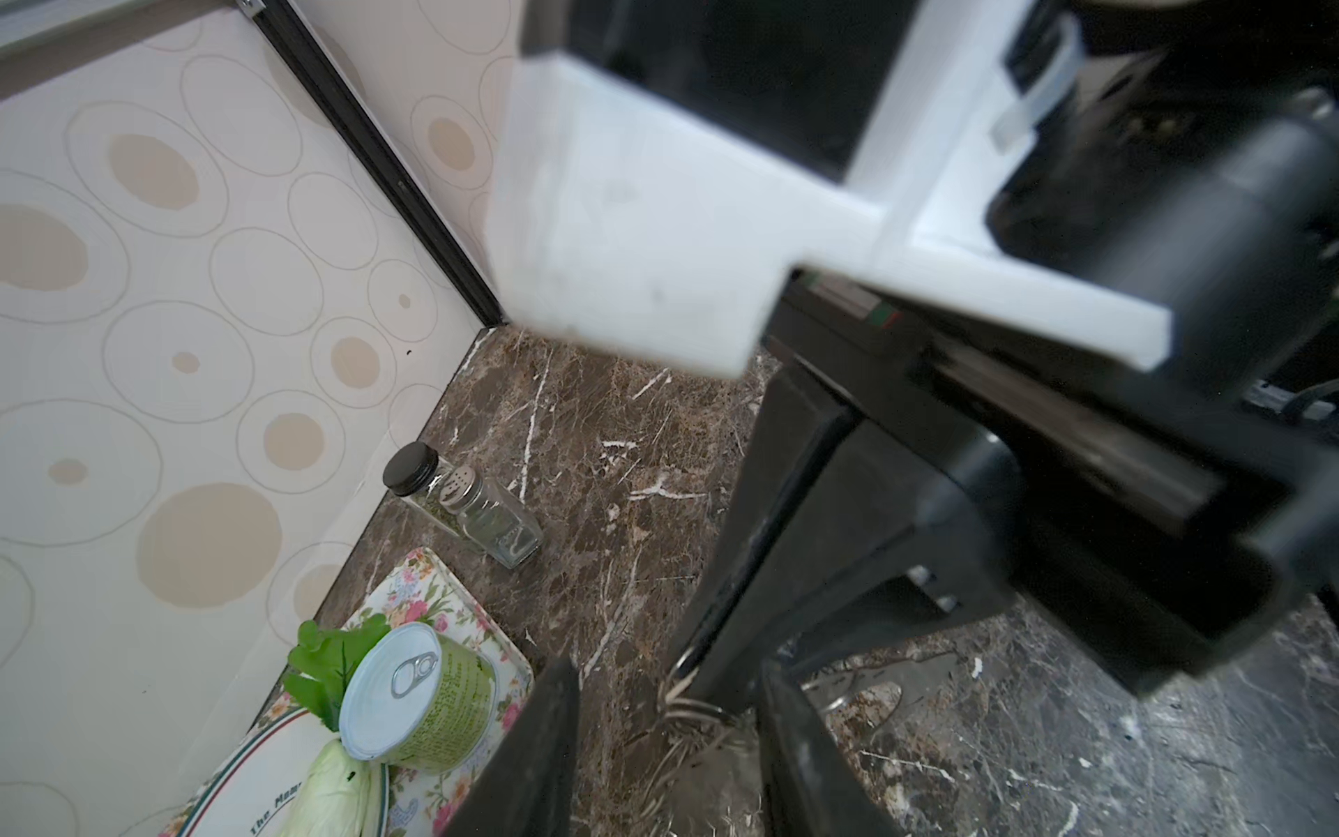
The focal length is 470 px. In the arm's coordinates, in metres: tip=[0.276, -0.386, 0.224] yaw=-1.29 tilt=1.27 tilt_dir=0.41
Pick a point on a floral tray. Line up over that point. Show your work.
Floral tray: pixel (420, 591)
Going straight down, the gripper lands at: (695, 719)
Offset right in the image ≈ -0.316 m
Offset up in the image ≈ 0.169 m
Image right, in the arm's axes = (cos(yaw), sin(yaw)) = (cos(-1.29), sin(-1.29)) = (0.277, -0.961)
Image up, in the arm's axes = (-sin(yaw), cos(yaw)) = (0.961, 0.277)
Move = offset right * image right + offset up * image up = -0.316 * (0.277, -0.961) + 0.169 * (0.961, 0.277) = (0.075, 0.350) m
Target = tip + move = (0.276, -0.386) + (0.075, 0.350) = (0.351, -0.036) m
Length of the move = sqrt(0.075^2 + 0.350^2) = 0.358 m
Lined up before the move (within 0.02 m)? 0.358 >= 0.02, so no
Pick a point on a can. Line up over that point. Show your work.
Can: pixel (420, 699)
Going straight down, the gripper lands at: (695, 719)
Offset right in the image ≈ -0.219 m
Offset up in the image ≈ 0.060 m
Image right, in the arm's axes = (cos(yaw), sin(yaw)) = (cos(-1.29), sin(-1.29)) = (0.277, -0.961)
Image up, in the arm's axes = (-sin(yaw), cos(yaw)) = (0.961, 0.277)
Move = offset right * image right + offset up * image up = -0.219 * (0.277, -0.961) + 0.060 * (0.961, 0.277) = (-0.003, 0.227) m
Target = tip + move = (0.276, -0.386) + (-0.003, 0.227) = (0.273, -0.159) m
Length of the move = sqrt((-0.003)^2 + 0.227^2) = 0.227 m
Lined up before the move (within 0.02 m)? 0.227 >= 0.02, so no
